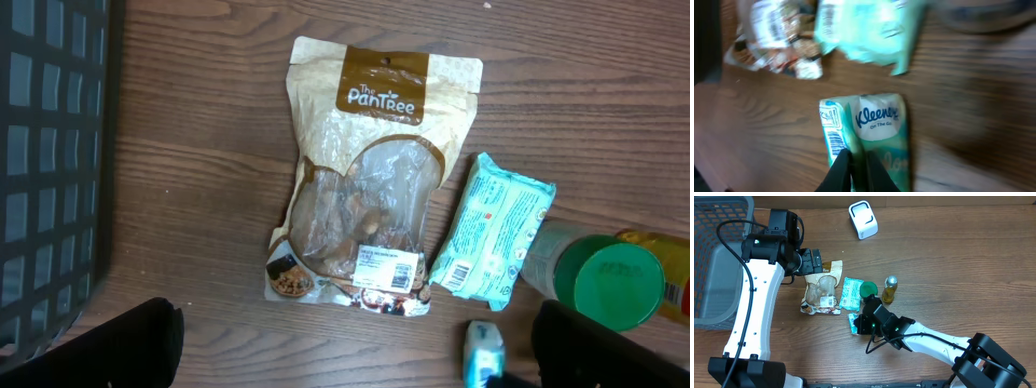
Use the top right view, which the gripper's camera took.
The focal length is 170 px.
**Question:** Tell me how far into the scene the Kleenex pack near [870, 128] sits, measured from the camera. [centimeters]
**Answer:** approx. 9.5 centimeters

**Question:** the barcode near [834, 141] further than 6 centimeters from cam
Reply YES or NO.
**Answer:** YES

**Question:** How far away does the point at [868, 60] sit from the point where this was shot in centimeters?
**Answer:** approx. 12.7 centimeters

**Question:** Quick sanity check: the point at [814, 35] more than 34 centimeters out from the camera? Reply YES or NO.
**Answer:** NO

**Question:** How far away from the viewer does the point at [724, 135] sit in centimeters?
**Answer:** approx. 33.5 centimeters

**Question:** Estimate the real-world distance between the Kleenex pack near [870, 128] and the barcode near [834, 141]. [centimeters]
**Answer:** approx. 2.1 centimeters

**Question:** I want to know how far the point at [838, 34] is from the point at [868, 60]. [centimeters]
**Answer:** approx. 2.8 centimeters

